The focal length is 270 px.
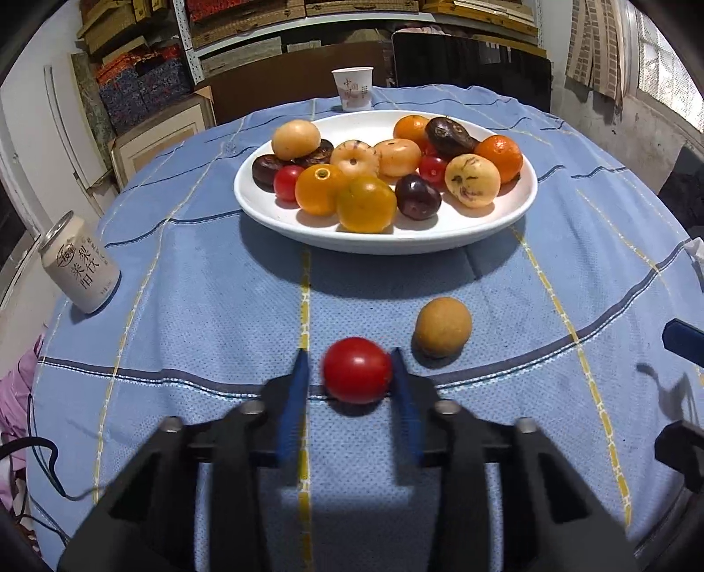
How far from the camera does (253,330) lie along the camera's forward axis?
148 millimetres

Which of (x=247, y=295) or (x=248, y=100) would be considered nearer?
(x=247, y=295)

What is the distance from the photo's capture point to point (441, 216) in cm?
17.9

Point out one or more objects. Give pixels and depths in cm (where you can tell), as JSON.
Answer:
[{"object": "red tomato", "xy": [357, 370], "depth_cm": 10.3}, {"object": "paper cup", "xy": [353, 88], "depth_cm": 36.8}, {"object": "tan fruit", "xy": [443, 326], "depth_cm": 11.3}, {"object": "blue cloth", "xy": [198, 307], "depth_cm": 16.1}, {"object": "pale drink can", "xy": [78, 264]}, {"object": "white plate", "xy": [519, 207]}]

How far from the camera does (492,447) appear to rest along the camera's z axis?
6.2cm

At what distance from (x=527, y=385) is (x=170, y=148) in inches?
28.60

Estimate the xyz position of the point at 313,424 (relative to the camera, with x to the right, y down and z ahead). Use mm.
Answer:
(-16, 61, 112)

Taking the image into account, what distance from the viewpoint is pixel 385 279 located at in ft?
0.529

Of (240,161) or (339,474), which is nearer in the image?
(339,474)

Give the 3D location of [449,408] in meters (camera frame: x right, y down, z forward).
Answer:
(0.032, 0.038, 0.076)

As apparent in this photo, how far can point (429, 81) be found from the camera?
94.3cm

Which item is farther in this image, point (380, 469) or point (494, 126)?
point (494, 126)

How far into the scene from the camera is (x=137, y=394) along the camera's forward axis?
12.5cm

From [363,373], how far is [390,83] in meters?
1.379

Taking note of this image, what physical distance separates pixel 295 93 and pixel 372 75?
1.230 feet

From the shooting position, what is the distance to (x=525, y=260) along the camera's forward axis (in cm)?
15.7

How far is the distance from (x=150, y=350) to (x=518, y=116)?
0.594 metres

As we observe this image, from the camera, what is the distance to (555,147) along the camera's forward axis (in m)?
0.276
